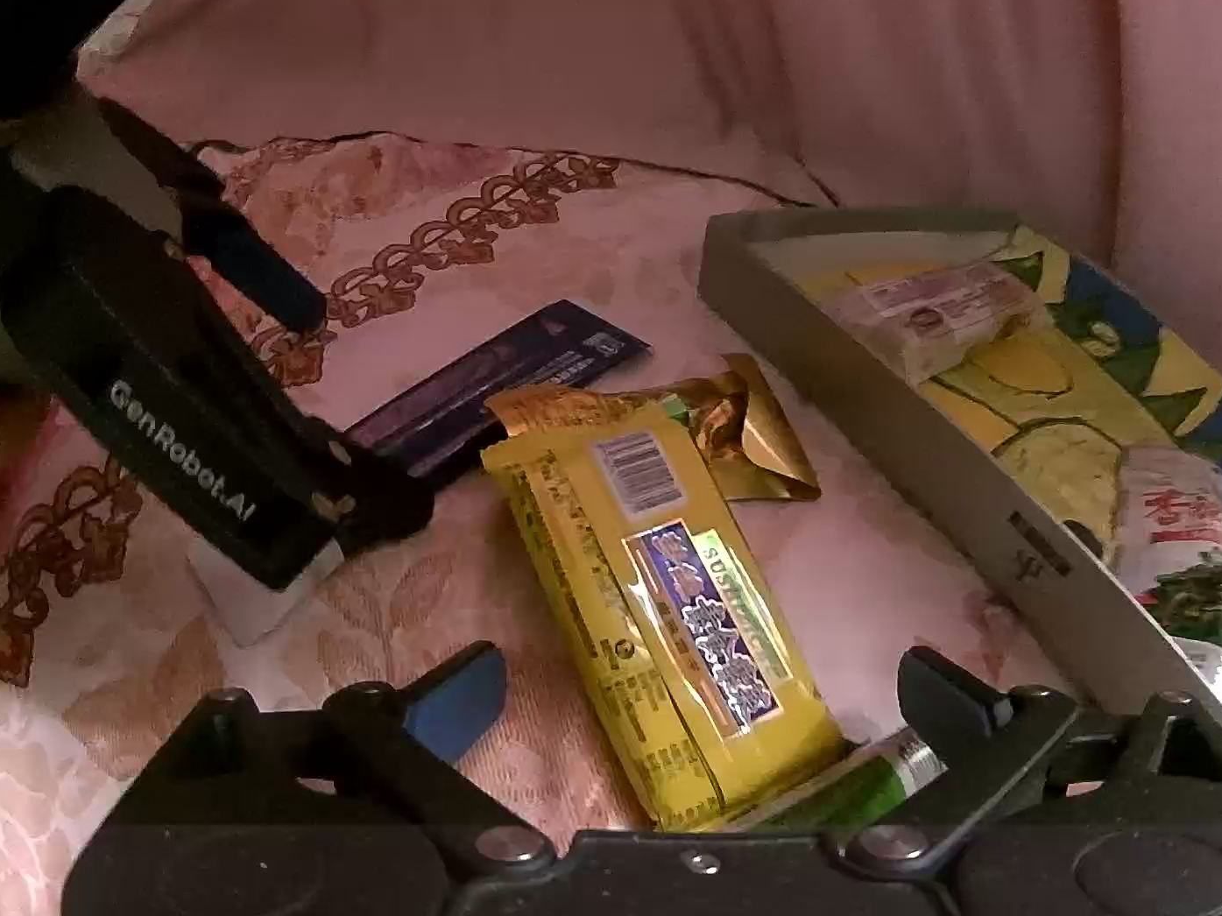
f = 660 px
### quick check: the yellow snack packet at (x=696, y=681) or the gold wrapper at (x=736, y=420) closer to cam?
the yellow snack packet

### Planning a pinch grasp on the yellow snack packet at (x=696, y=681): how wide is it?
0.050 m

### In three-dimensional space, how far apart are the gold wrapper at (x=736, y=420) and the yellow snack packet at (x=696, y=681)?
0.089 m

